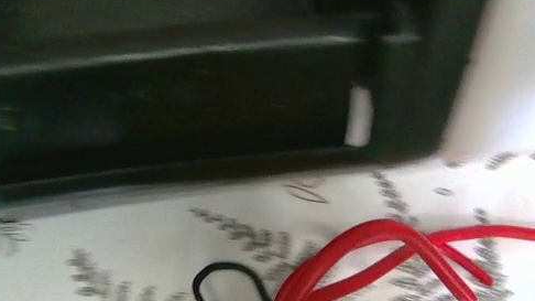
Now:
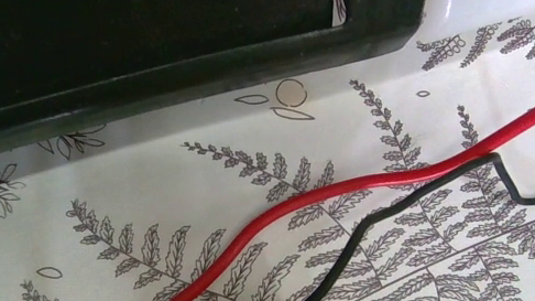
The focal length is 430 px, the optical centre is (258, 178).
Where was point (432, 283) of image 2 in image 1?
out of view
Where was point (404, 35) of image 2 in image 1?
[424, 152]
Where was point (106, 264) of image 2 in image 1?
out of view
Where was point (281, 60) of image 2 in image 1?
[292, 167]
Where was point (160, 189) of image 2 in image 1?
[161, 250]
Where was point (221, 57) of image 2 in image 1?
[231, 159]
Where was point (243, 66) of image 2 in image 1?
[253, 169]
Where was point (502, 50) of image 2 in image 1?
out of view
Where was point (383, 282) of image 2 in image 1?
out of view
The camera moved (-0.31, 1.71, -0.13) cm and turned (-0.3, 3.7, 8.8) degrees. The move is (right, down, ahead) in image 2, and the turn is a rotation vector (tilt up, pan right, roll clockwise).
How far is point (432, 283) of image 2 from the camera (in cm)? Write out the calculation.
Same point in image 1: out of view, so can't triangulate
Estimated depth ≈ 10.1 cm
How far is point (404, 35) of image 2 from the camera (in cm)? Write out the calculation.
Same point in image 1: (424, 152)
Lens distortion: small
With the camera's turn undone = (424, 152) rotated by (0.3, -3.7, -8.8) degrees = (387, 128)
Disparity in y = 128 - 35 = 93 px
Pixels from centre = 128 - 178 = -50 px
Depth = (focal length · move down - pixels from centre · move ahead) / disparity = (430 · 1.71 - (-50) · (-0.13)) / 93 = (735.3 - 6.5) / 93 = 728.8 / 93 = 7.8 cm
